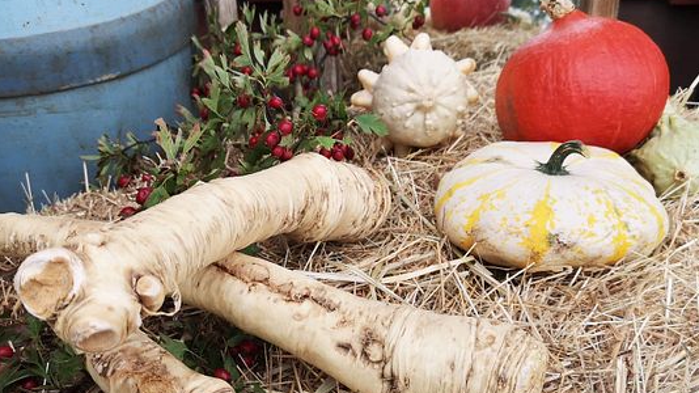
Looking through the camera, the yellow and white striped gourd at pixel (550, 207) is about 56.3 cm away.
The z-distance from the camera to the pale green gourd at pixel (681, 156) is 68.5 cm.
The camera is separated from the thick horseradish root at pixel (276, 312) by 52.0 cm.
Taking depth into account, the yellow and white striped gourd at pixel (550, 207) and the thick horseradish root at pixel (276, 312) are 18.2 cm apart.
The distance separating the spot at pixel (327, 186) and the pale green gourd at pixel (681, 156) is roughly 28.4 cm.
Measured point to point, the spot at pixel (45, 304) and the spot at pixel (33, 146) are 41.4 cm apart.
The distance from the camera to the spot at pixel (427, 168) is 72.8 cm.
